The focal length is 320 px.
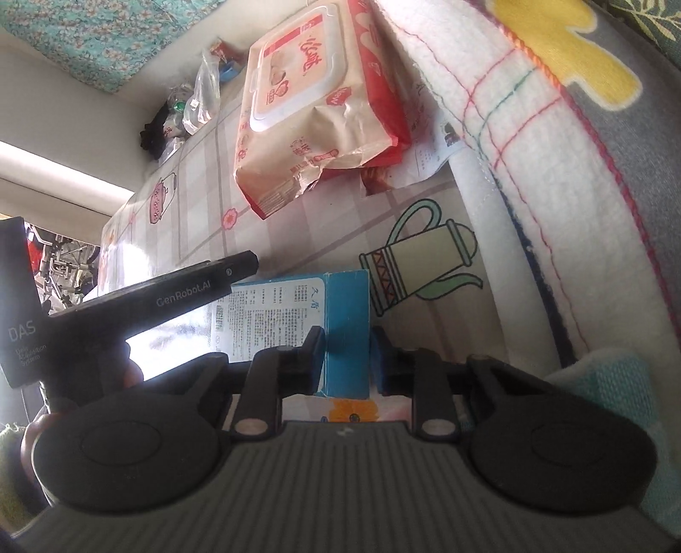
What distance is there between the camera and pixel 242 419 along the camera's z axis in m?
0.057

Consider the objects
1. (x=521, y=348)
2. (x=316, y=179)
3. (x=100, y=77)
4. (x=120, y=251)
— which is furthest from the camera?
(x=100, y=77)

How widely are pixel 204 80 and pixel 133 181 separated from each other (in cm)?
62.4

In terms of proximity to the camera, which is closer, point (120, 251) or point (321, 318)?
point (321, 318)

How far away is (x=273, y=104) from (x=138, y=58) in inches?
63.74

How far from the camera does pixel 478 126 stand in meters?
0.101

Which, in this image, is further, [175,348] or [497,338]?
[175,348]

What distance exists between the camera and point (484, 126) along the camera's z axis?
0.320 feet

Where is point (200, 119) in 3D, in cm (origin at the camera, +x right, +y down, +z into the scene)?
(-63.8, -61.9, 121.0)

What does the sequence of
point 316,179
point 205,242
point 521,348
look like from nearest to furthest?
point 521,348 → point 316,179 → point 205,242

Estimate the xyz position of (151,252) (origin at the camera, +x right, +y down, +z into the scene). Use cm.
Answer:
(-23.1, -0.8, 33.2)

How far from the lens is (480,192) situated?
0.136 m

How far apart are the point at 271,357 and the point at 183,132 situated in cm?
158.6

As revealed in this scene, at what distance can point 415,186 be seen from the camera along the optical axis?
0.175 meters

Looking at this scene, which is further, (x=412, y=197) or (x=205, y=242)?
(x=205, y=242)

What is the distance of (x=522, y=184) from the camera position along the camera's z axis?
0.301ft

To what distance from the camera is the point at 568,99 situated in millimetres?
60

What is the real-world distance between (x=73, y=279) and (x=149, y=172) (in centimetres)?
93.3

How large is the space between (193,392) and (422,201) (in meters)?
0.147

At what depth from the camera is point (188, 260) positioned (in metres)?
0.278

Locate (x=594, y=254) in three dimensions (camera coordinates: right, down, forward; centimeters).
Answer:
(6.9, -0.1, 6.9)

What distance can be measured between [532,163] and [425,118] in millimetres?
99

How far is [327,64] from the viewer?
5.81 inches
